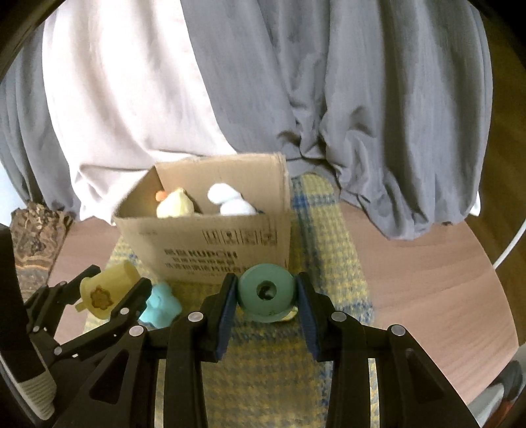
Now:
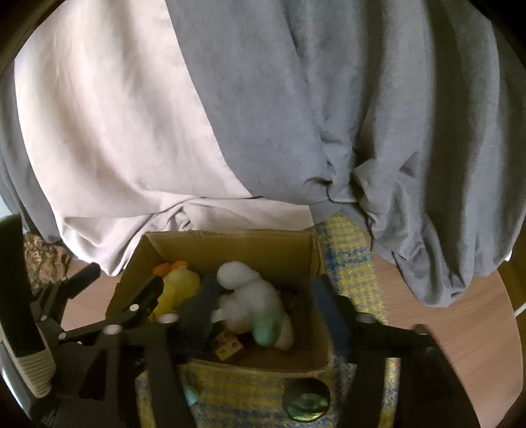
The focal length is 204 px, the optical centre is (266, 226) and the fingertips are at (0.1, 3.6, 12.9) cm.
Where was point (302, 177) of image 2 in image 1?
[275, 130]
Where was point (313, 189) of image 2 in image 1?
[286, 146]
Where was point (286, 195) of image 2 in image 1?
[264, 150]
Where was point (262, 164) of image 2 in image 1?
[245, 122]
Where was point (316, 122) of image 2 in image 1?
[285, 89]
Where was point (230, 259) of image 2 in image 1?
[218, 181]
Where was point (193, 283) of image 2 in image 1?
[188, 205]
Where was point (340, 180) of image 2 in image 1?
[307, 135]
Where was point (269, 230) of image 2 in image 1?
[247, 154]
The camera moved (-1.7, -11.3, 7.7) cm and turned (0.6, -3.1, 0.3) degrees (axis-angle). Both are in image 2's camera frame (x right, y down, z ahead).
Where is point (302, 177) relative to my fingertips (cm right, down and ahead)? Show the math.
Same point in image 1: (275, 130)
Lens distortion: too large to triangulate
Depth by eye ~ 30.6 cm
Right of the camera ~ 5.6 cm
Down from the camera ~ -7.5 cm
From the fingertips = (right, down, depth) - fingertips = (5.6, -7.5, 30.6) - (0.1, 3.6, 12.9) = (5.5, -11.1, 17.7) cm
Between the fingers? no
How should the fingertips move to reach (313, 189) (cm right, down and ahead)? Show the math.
Same point in image 1: (286, 146)
Lens distortion: too large to triangulate
Depth by eye ~ 36.0 cm
Right of the camera ~ 8.5 cm
Down from the camera ~ -6.6 cm
From the fingertips = (right, down, depth) - fingertips = (8.5, -6.6, 36.0) - (0.1, 3.6, 12.9) = (8.4, -10.2, 23.1) cm
Between the fingers? no
